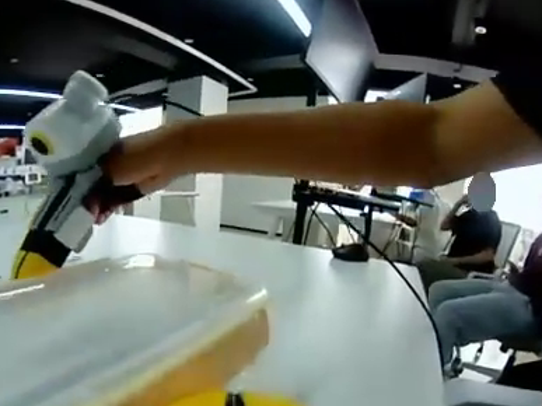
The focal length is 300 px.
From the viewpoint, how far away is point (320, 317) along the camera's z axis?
1.113 feet

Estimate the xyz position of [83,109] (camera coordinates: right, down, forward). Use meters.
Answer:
(-0.146, -0.083, 0.195)

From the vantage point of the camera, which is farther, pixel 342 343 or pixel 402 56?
pixel 402 56

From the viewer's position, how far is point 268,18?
317.8 cm

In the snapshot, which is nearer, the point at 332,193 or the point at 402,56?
the point at 332,193

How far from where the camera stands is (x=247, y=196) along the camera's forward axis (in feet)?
20.09

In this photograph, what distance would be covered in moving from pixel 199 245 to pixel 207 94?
465.4 centimetres

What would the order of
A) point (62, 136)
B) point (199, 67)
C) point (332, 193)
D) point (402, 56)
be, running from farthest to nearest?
point (199, 67)
point (402, 56)
point (332, 193)
point (62, 136)

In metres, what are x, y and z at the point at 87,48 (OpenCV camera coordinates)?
(-2.467, -2.385, 3.214)

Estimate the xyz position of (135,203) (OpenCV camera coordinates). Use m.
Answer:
(-1.467, -0.029, 2.975)

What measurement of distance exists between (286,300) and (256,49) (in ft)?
14.46

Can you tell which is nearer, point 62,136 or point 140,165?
point 62,136

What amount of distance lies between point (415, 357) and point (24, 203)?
265.7 cm

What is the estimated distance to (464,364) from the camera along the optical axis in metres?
1.24

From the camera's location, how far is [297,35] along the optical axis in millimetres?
3590

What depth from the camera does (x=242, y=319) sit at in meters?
0.14

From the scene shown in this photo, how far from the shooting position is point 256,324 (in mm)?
148

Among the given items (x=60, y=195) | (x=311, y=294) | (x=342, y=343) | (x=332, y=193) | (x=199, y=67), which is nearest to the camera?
(x=60, y=195)

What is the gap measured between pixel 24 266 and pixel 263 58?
15.672 ft

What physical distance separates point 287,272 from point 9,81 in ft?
18.90

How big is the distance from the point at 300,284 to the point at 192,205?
4402 mm

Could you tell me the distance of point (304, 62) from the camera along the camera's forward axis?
2.299ft

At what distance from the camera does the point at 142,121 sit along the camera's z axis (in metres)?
6.56
